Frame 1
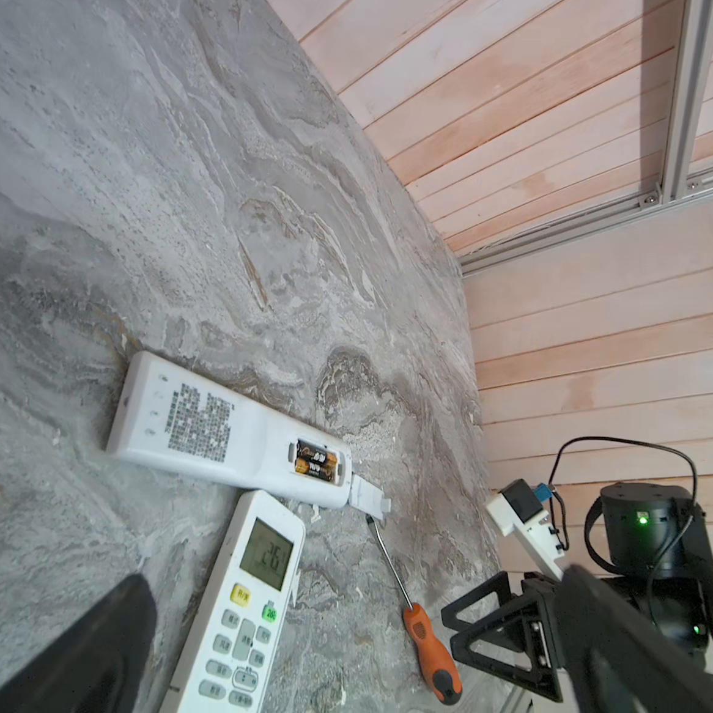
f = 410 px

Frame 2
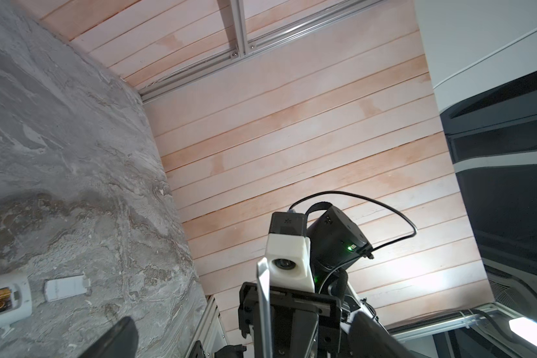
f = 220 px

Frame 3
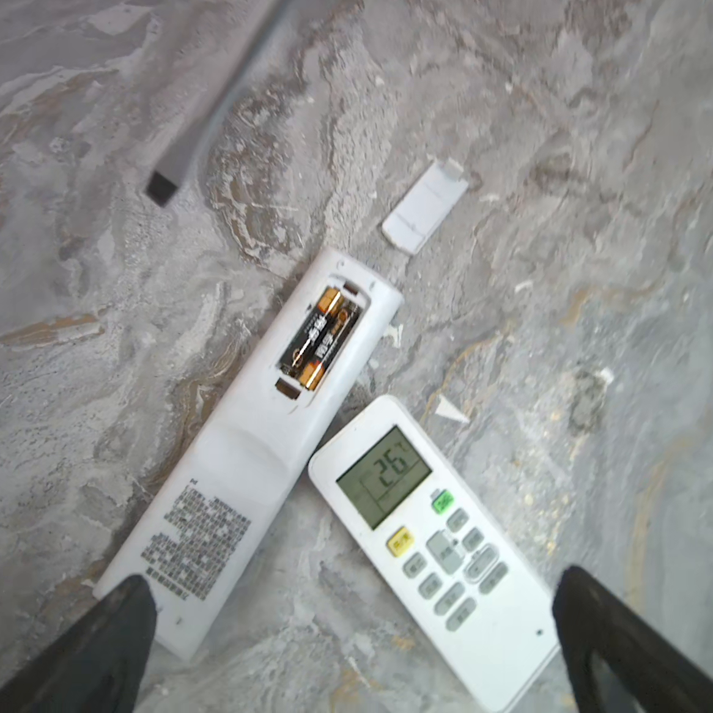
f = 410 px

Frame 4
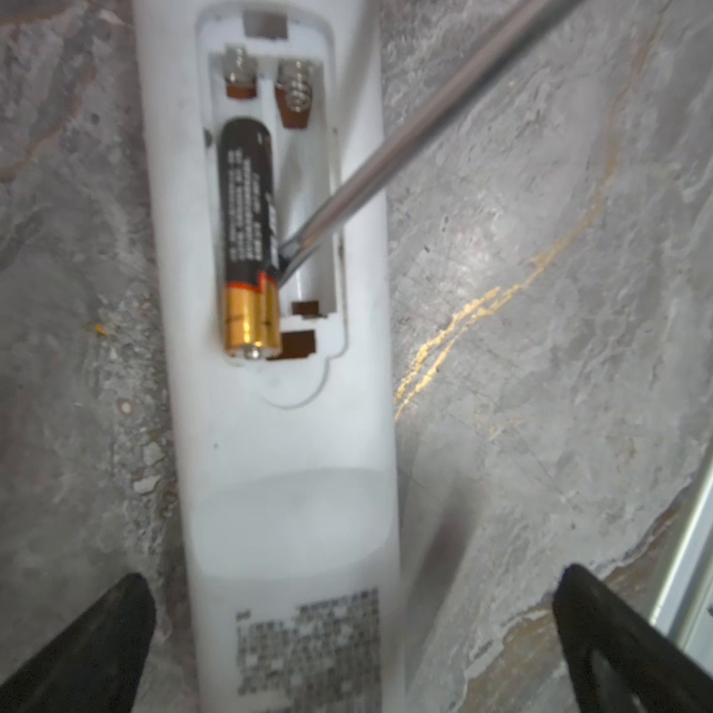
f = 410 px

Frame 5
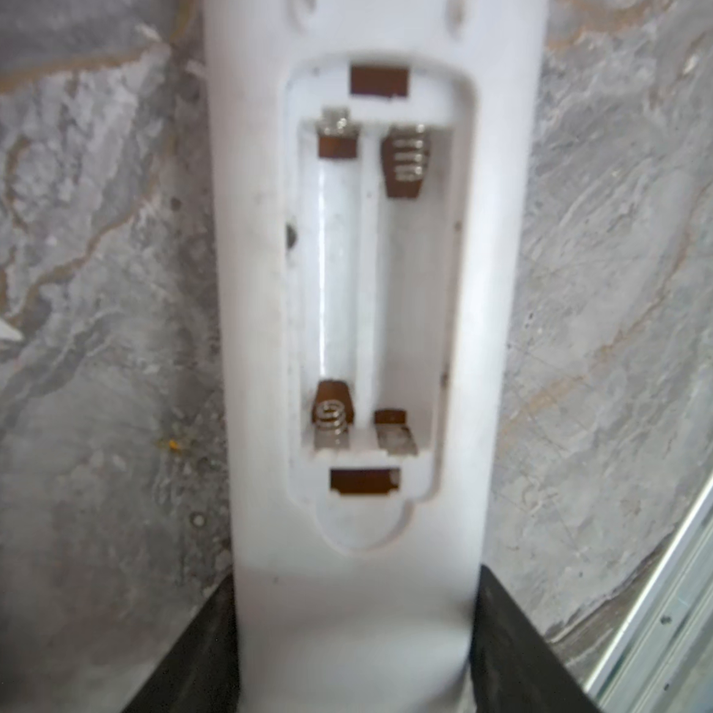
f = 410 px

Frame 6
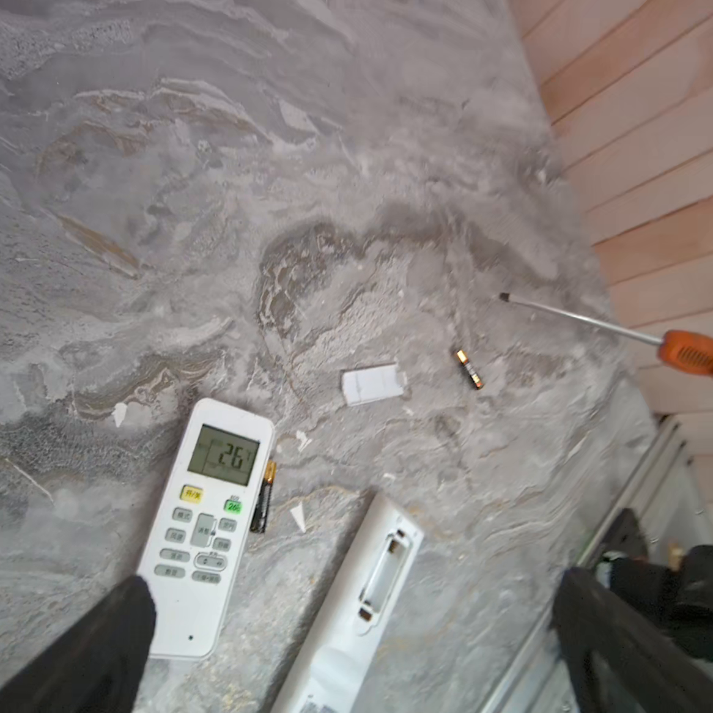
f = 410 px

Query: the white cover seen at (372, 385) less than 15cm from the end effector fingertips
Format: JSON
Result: {"estimate": false}
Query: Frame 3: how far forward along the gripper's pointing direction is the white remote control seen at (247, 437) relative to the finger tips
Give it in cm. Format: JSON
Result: {"estimate_cm": 8.9}
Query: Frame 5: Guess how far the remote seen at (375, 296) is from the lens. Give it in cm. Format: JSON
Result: {"estimate_cm": 7.0}
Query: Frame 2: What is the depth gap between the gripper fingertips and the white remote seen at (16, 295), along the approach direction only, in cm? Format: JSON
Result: {"estimate_cm": 10.7}
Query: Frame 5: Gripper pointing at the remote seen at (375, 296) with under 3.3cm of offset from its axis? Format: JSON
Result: {"estimate": false}
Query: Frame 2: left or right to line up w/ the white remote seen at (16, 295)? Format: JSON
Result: {"estimate": "left"}
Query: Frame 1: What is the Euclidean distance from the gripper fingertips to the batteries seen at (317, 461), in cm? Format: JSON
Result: {"estimate_cm": 20.3}
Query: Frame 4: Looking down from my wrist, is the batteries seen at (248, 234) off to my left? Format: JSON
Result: {"estimate": true}
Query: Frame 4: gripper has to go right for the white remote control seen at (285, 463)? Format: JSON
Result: {"estimate": false}
